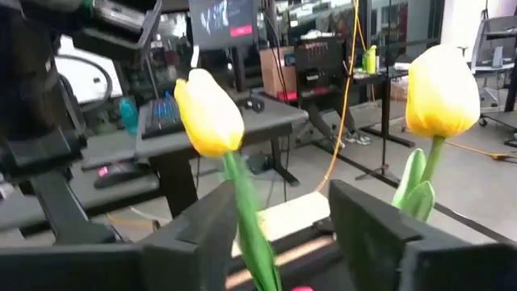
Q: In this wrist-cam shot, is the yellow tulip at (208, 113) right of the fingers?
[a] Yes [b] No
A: b
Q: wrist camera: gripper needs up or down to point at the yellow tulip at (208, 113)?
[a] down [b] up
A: b
